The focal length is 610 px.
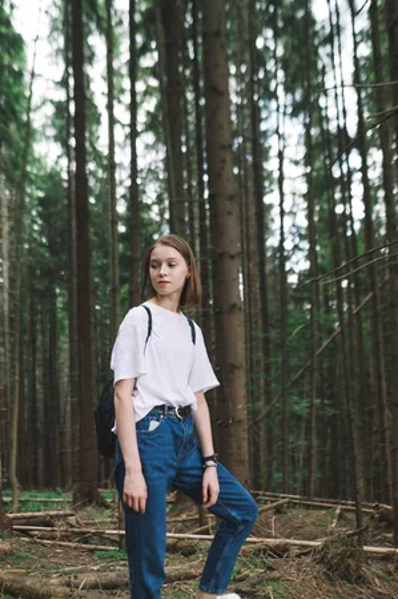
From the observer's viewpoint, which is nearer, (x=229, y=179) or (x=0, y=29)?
(x=229, y=179)

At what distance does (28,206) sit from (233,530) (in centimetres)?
1930

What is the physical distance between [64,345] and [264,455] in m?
23.3

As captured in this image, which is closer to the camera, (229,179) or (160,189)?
(229,179)

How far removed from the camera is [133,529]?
2.94 metres

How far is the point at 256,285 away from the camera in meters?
16.7

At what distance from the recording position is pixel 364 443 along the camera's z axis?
46.6ft

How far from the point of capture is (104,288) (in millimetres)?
22765

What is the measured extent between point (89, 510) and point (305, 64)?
8768 millimetres

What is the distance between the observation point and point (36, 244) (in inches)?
848

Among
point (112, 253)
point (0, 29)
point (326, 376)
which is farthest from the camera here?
point (326, 376)

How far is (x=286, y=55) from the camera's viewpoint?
40.8 ft

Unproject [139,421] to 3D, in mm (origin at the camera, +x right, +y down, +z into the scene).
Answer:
(-300, 610, 3010)

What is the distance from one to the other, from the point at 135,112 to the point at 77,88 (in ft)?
10.9

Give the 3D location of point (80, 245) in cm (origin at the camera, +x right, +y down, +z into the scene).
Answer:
(-213, -96, 1090)

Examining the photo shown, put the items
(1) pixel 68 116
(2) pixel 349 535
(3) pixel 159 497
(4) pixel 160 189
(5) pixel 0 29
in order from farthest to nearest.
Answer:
(4) pixel 160 189 → (1) pixel 68 116 → (5) pixel 0 29 → (2) pixel 349 535 → (3) pixel 159 497

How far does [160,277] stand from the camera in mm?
3302

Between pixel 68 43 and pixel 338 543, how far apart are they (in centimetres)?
1234

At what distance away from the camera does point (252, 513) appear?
128 inches

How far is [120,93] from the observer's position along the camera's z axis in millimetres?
14244

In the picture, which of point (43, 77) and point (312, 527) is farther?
point (43, 77)

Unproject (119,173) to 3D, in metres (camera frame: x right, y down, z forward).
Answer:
(-2.48, -3.88, 18.94)

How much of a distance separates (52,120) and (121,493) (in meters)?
18.2
